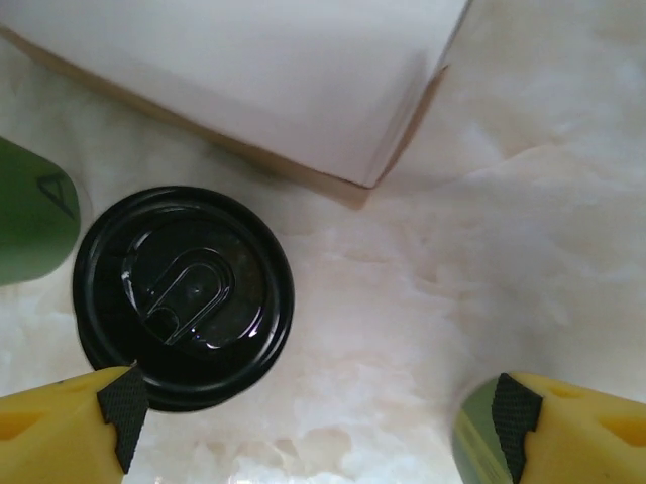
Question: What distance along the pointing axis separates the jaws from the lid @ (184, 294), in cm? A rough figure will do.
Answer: Looks like 8 centimetres.

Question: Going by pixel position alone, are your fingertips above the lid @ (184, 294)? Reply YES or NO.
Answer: NO.

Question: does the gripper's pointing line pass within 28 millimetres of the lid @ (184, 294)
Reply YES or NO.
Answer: NO

